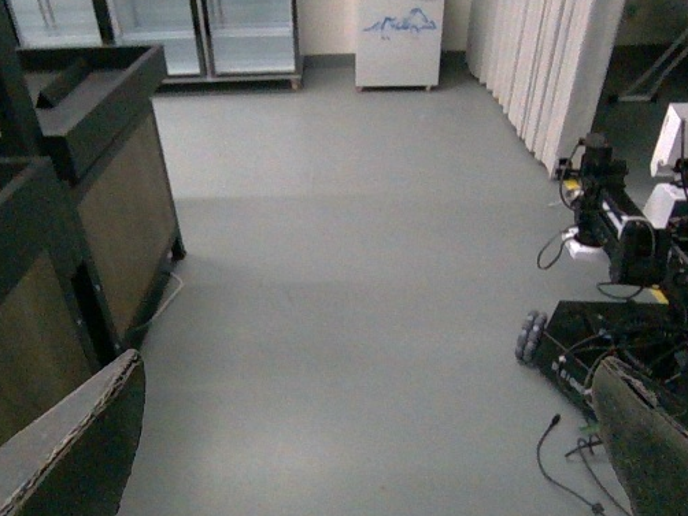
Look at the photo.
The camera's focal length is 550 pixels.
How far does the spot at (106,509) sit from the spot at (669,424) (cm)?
8.7
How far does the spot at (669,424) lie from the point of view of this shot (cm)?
8.2
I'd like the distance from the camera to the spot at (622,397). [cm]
9.3
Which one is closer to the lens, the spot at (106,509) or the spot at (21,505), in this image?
spot at (21,505)
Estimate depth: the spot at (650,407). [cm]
8.6
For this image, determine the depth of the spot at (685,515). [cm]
8.0
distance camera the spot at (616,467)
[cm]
9.6
